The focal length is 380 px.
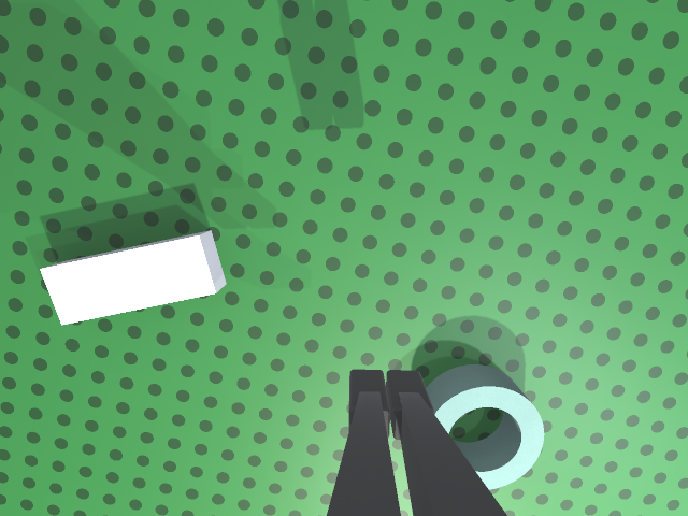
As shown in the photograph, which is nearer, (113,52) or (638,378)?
(113,52)

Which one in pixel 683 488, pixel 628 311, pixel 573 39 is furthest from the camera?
pixel 683 488

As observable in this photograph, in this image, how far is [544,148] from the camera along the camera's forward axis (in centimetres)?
15.8

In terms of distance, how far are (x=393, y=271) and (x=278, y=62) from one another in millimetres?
97

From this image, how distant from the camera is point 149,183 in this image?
6.30 inches

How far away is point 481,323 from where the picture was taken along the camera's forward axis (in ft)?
0.571

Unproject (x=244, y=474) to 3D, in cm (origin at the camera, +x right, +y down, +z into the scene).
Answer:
(-5.0, 10.8, 19.1)

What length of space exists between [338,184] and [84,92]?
107 mm

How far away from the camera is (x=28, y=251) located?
0.544 ft

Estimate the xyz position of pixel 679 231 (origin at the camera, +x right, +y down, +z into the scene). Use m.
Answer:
(0.146, -0.011, 0.166)

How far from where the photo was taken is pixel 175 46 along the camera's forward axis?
14.9 centimetres

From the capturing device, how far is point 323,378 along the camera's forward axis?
180 mm

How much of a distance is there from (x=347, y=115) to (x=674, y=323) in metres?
0.175

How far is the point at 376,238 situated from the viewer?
0.543ft

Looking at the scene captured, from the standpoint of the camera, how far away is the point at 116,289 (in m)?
0.155

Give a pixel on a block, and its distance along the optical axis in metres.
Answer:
[134, 277], 0.154 metres

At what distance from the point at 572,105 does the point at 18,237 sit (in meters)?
0.239

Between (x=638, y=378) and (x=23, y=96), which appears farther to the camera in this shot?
(x=638, y=378)
